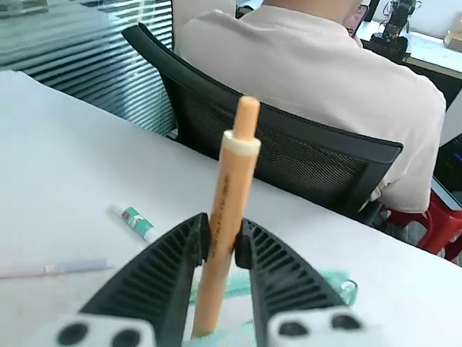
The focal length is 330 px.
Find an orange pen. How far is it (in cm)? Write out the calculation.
Pixel: (227, 210)
Endpoints: (210, 214), (241, 221)
Apparent span = √((241 − 210)² + (221 − 214)²) = 32 px
Actual span ≈ 1.2 cm
Distance from the camera = focal length × actual span / apparent span = 330 × 1.2 / 32 = 12.4 cm
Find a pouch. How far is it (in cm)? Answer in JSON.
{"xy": [335, 277], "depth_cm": 42.6}
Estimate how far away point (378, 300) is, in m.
0.415
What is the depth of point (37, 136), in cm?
55.0
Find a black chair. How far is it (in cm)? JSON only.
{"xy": [303, 160], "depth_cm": 46.7}
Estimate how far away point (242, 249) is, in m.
0.127
